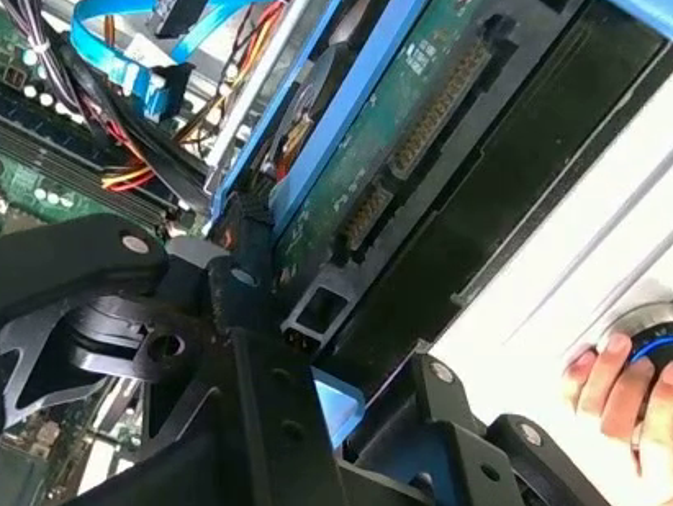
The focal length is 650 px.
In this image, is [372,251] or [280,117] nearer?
[372,251]

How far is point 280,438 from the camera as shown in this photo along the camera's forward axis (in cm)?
7.7

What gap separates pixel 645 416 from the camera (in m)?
0.422

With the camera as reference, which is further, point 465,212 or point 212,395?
point 465,212

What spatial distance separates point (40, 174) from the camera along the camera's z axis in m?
0.359

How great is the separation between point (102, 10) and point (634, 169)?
1.060 ft

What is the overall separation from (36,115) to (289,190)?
9.70 inches

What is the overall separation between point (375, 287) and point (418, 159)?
2.4 cm

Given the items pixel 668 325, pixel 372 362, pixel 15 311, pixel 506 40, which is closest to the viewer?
pixel 15 311

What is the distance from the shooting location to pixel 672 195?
1.388 feet

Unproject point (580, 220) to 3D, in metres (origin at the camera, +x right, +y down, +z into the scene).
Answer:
(0.150, -0.019, 0.425)

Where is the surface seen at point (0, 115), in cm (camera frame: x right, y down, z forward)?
(-17.4, -7.2, 32.3)

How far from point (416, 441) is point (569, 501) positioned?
27 millimetres

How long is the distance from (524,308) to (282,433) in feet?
1.305

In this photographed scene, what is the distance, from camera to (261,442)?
0.074 meters

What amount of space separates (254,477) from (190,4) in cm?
15.3

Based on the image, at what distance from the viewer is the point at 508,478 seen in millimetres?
94

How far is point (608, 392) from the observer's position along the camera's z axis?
1.450 ft

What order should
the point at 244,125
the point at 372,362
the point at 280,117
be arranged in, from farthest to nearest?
the point at 244,125, the point at 280,117, the point at 372,362

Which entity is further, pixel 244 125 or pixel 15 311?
pixel 244 125

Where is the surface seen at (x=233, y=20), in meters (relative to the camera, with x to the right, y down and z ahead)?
(-0.054, -0.120, 0.341)

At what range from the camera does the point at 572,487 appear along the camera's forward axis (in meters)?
0.109

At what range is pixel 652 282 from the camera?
451 millimetres
